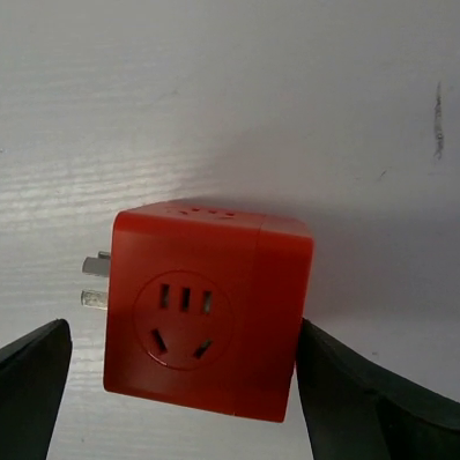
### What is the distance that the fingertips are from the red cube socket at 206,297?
1.0 in

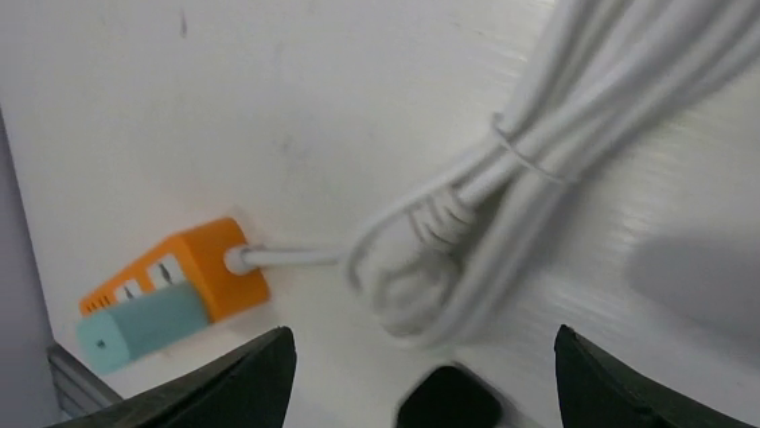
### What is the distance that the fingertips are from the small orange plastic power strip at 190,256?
6.1 in

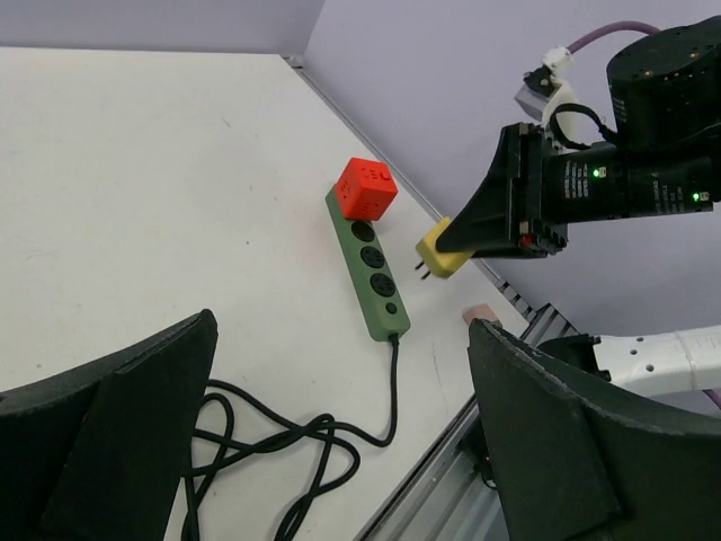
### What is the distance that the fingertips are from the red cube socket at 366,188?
17.3 in

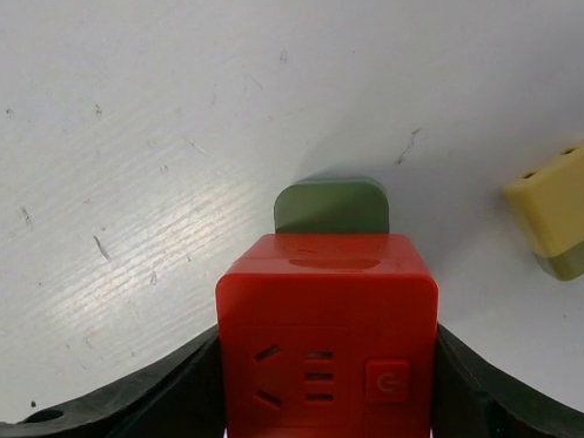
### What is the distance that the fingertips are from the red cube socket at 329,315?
1.4 in

